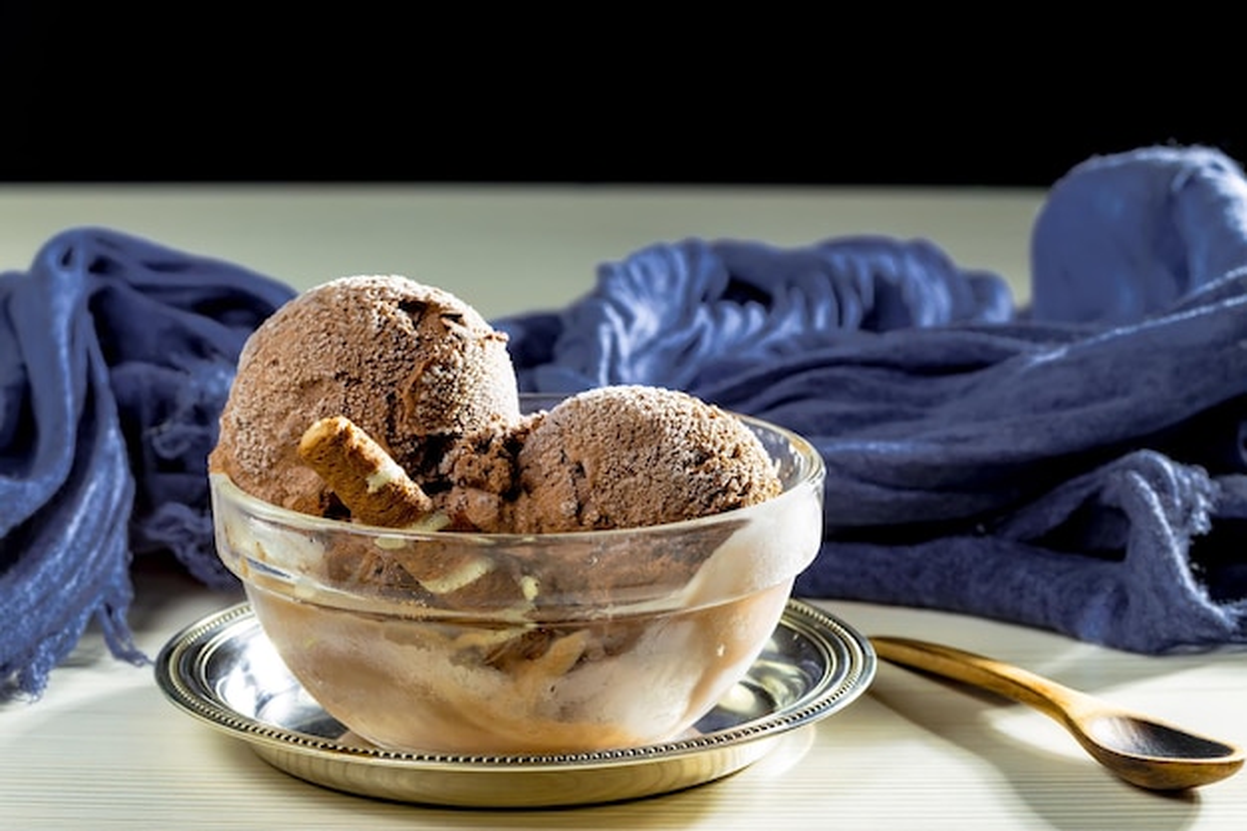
Estimate how far from the lens the spoon handle at column 979, row 672 is. In centimetres, please. Answer in a sentence. In this image, the depth of the spoon handle at column 979, row 672 is roughly 69.6 cm.
length the silver metal plate at column 347, row 762 please
In centimetres, please. Answer in a sentence. The true length of the silver metal plate at column 347, row 762, not its pixel size, is 13.9 cm.
